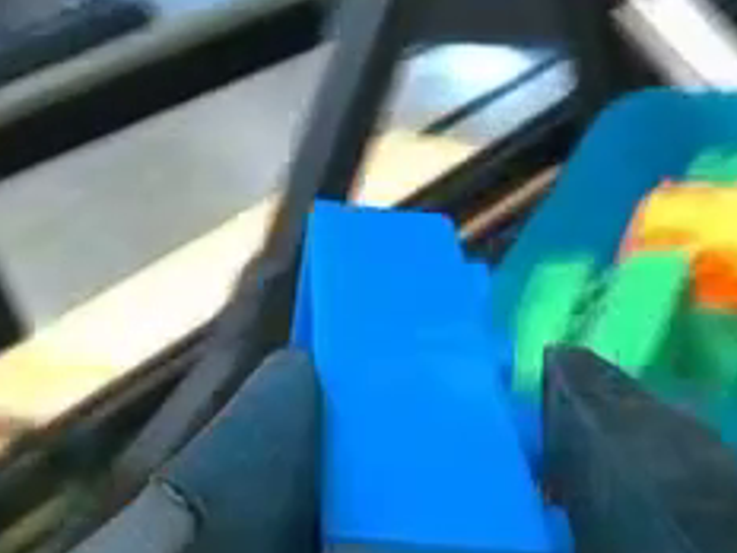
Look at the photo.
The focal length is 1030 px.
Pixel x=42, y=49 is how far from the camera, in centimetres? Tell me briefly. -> The estimated depth of pixel x=42, y=49 from the camera is 62.9 centimetres.
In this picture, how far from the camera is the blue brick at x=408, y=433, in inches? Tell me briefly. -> From the lens, the blue brick at x=408, y=433 is about 3.8 inches away.
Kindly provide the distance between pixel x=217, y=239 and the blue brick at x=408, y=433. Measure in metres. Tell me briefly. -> distance from pixel x=217, y=239 to the blue brick at x=408, y=433 is roughly 0.434 metres
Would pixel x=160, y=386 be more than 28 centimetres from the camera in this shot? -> Yes
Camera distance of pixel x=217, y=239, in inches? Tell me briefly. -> Pixel x=217, y=239 lies at roughly 20.5 inches from the camera.
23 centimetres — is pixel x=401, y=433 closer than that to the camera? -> Yes
